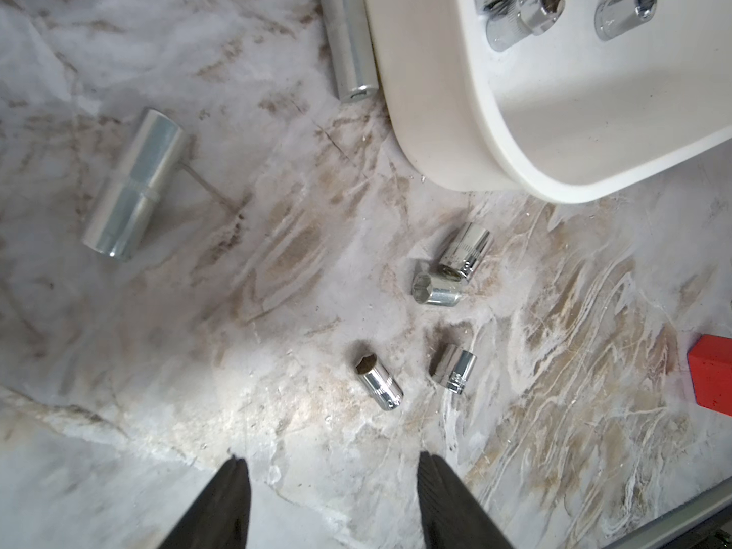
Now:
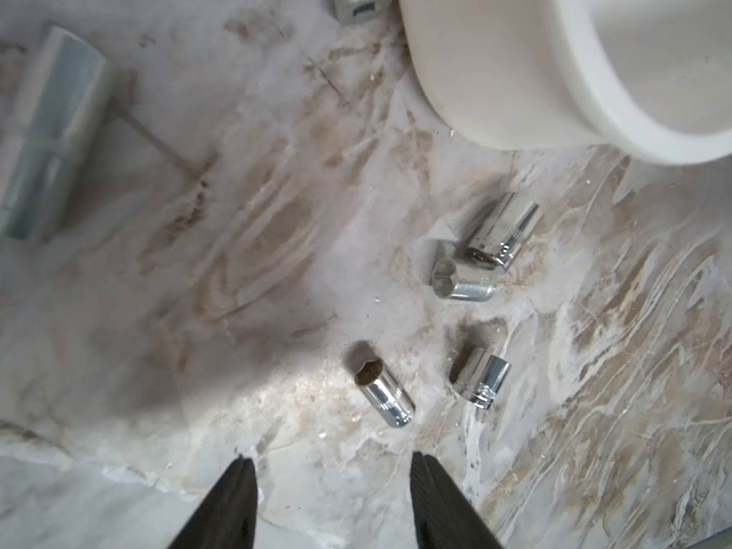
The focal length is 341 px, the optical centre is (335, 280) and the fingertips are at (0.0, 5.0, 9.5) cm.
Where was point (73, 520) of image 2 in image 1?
[124, 495]
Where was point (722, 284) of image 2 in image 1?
[640, 295]
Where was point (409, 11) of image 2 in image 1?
[390, 96]
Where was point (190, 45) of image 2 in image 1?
[234, 117]
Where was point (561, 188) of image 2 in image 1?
[507, 219]
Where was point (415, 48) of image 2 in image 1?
[394, 119]
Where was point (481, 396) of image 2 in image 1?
[454, 383]
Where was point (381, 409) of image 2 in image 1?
[376, 394]
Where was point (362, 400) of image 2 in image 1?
[360, 390]
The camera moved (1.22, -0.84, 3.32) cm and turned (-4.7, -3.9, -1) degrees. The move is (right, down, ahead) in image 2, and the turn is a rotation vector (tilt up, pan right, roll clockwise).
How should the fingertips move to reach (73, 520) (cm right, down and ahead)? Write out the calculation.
Match in image 1: (124, 495)
Lens distortion: small
With the camera's turn undone = (124, 495) rotated by (4.7, 3.9, 1) degrees = (160, 448)
Disparity in x = 160 − 73 = 87 px
Pixels from centre = 160 − 335 = -175 px
Depth = (focal length × move right − pixels from centre × move ahead) / disparity = (341 × 1.22 − (-175) × 3.32) / 87 = (416.02 − (-581)) / 87 = 997.02 / 87 = 11.5 cm
Right of the camera ≈ -8.9 cm
Down from the camera ≈ 7.6 cm
From the fingertips = (right, down, depth) − fingertips = (-8.9, 7.6, 11.5) − (0.0, 5.0, 9.5) = (-8.9, 2.6, 2.0) cm
Between the fingers? no
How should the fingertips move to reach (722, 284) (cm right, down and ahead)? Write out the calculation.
Match in image 1: (640, 295)
Lens distortion: small
With the camera's turn undone = (640, 295) rotated by (4.7, 3.9, 1) degrees = (684, 273)
Disparity in x = 684 − 722 = -38 px
Pixels from centre = 684 − 335 = 349 px
Depth = (focal length × move right − pixels from centre × move ahead) / disparity = (341 × 1.22 − 349 × 3.32) / (-38) = (416.02 − 1158.68) / (-38) = -742.66 / (-38) = 19.5 cm
Right of the camera = (x − centre x) × depth / focal length = (722 − 335) × 19.5 / 341 = 22.1 cm
Down from the camera = (y − centre y) × depth / focal length = (284 − 280) × 19.5 / 341 = 0.2 cm
From the fingertips = (right, down, depth) − fingertips = (22.1, 0.2, 19.5) − (0.0, 5.0, 9.5) = (22.1, -4.8, 10.0) cm
Between the fingers? no
